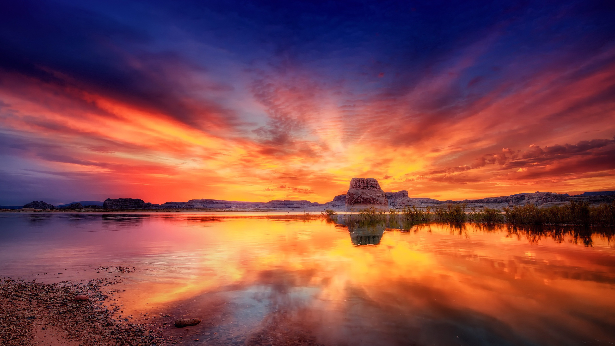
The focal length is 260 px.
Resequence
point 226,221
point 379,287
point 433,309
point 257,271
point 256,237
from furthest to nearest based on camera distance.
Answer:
point 226,221 → point 256,237 → point 257,271 → point 379,287 → point 433,309

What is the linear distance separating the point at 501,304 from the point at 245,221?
1396 inches

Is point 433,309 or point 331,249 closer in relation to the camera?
point 433,309

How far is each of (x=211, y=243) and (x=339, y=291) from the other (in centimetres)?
1176

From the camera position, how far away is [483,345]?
453 cm

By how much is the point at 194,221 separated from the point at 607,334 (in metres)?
40.8

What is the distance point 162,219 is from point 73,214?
4179 centimetres

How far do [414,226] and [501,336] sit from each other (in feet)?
77.5

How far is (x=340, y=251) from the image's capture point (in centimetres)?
1336

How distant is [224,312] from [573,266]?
12.8 m

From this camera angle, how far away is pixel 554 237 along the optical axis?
18.1 meters

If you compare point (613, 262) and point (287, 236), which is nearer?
point (613, 262)

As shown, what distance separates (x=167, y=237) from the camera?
19.9 m

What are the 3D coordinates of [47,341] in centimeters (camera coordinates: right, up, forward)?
(-444, -287, 448)

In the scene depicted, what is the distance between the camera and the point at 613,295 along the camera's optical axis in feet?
22.9

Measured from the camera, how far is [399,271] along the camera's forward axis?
9.44 m

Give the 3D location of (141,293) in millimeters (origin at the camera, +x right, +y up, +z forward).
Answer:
(-4543, -3300, 7184)

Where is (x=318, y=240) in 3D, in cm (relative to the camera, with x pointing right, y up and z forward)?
(74, -452, 1747)

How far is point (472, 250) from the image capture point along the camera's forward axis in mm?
13445

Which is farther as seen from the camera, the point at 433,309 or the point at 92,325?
the point at 433,309

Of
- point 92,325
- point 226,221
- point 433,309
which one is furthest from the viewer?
point 226,221

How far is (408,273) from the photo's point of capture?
9141 millimetres

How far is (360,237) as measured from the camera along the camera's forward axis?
18828 mm
